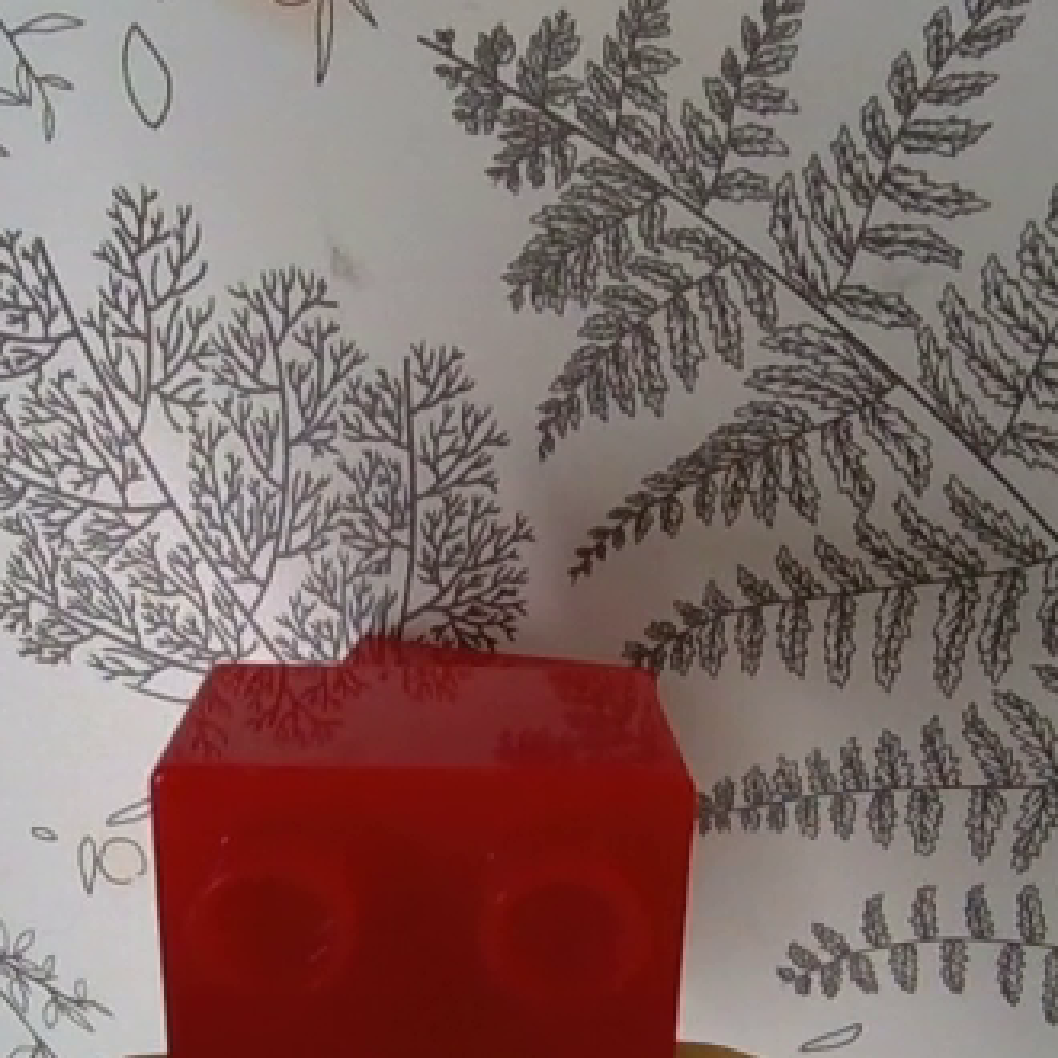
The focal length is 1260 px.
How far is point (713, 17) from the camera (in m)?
0.113
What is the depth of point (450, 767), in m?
0.076
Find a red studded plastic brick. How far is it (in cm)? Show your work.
Pixel: (424, 851)
Opposite edges: (168, 1024), (674, 1024)
Span in the image = 674 − 168 = 506 px
Actual span ≈ 3.2 cm
Distance = focal length × actual span ÷ span in the image = 1260 × 3.2 ÷ 506 = 8.0 cm
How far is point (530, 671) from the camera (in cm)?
9.4
